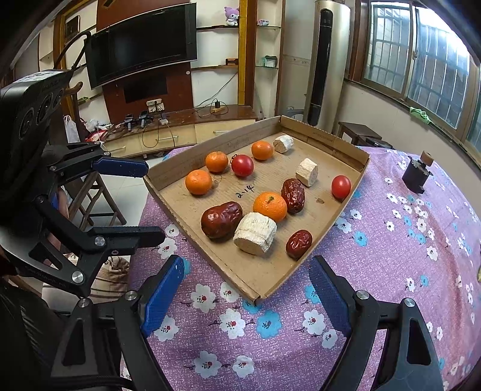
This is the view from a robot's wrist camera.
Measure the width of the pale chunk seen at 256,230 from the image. 3.4 cm.
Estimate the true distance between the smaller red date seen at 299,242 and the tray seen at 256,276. 5.2 cm.
